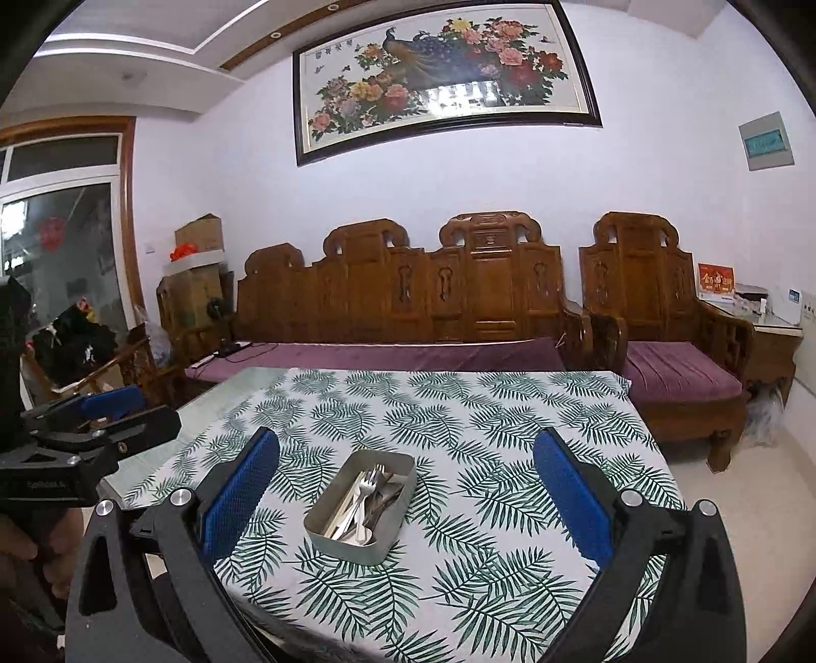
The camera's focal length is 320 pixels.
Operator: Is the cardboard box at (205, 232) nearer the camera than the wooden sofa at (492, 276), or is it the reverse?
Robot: The wooden sofa.
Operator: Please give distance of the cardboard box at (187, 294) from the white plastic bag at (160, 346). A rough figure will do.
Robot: 409 millimeters.
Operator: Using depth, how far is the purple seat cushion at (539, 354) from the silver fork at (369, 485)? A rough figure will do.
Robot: 1041 millimeters.
